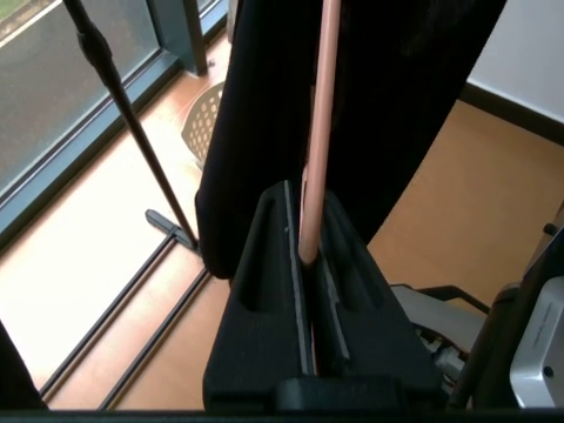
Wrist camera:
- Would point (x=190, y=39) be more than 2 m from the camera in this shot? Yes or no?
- No.
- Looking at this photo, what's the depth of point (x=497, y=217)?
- About 1.28 m.
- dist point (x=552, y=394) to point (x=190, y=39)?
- About 1.38 m.
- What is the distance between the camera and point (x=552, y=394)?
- About 0.24 m.
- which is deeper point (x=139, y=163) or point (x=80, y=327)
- Point (x=139, y=163).
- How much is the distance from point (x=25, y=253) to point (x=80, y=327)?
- About 0.32 m.
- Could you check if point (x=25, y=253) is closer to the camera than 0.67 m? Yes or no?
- No.
